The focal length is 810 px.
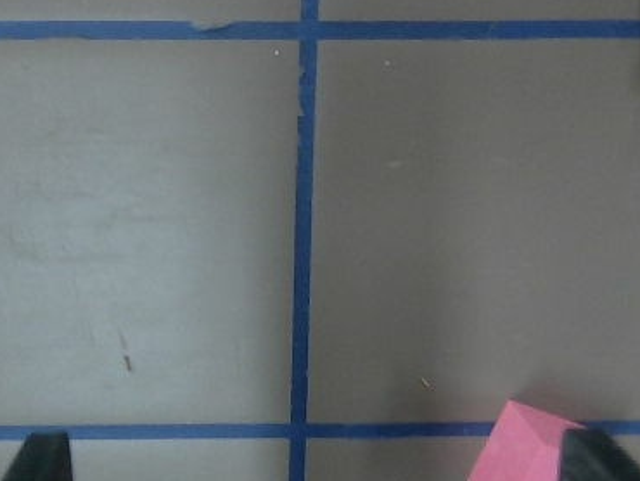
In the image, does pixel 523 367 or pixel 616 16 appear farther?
pixel 523 367

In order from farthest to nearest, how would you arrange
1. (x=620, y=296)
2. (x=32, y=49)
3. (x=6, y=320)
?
(x=620, y=296)
(x=6, y=320)
(x=32, y=49)

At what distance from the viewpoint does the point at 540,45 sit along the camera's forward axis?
457 mm

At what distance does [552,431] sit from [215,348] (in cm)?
19.8

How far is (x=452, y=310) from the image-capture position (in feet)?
1.587

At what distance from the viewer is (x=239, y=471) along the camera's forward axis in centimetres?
49.3

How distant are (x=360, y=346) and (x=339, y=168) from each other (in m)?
0.107

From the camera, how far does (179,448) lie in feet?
1.596

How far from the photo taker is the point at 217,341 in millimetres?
475

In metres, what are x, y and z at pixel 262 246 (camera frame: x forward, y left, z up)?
(0.466, 0.034, -0.004)

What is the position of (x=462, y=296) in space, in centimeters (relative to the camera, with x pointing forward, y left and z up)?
(48.2, -8.3, -3.3)

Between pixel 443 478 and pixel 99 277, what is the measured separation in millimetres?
243

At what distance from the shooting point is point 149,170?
1.480 ft

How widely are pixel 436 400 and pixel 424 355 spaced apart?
3.0cm

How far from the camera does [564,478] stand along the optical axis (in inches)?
5.73

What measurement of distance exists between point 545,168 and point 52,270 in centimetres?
28.8

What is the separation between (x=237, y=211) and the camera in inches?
18.13

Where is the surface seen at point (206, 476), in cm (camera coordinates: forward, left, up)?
(49.2, 7.0, -14.5)

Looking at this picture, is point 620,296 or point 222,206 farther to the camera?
point 620,296

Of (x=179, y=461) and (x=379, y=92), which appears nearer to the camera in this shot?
(x=379, y=92)

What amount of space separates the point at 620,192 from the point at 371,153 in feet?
0.477

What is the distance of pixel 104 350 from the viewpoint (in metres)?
0.470

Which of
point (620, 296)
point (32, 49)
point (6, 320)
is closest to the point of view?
point (32, 49)
